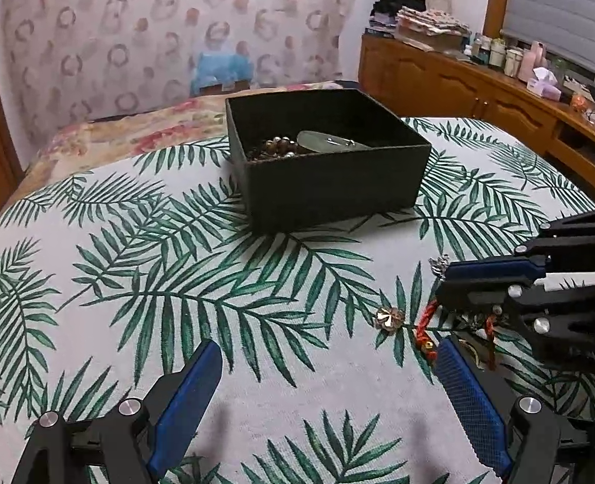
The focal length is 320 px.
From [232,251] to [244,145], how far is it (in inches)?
4.88

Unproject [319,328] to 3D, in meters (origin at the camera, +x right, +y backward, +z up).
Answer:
(0.011, -0.161, -0.045)

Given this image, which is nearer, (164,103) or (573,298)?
(573,298)

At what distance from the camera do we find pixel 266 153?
0.261 m

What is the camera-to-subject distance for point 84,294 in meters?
0.172

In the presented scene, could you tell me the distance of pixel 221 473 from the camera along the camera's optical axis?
106 millimetres

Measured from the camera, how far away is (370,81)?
198.2cm

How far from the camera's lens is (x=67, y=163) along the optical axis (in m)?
0.868

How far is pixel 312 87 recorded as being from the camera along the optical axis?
4.460 feet

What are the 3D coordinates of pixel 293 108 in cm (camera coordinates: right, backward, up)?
(-0.6, -27.6, 12.3)

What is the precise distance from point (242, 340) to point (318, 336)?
39 millimetres

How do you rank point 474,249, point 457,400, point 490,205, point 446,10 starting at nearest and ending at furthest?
point 457,400
point 474,249
point 490,205
point 446,10

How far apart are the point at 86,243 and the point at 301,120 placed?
21.6 cm

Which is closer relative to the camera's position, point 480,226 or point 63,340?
point 63,340

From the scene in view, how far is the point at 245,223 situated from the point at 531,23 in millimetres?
1978

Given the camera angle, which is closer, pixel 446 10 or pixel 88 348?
pixel 88 348

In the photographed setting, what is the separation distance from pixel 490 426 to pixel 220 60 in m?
2.099

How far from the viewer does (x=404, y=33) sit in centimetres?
152.4

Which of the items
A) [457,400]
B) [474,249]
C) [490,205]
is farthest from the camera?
[490,205]

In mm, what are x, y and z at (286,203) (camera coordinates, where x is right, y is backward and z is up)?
(-7, -196, 24)

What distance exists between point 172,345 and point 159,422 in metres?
0.088

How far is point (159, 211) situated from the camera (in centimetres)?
23.2

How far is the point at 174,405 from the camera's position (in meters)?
0.076
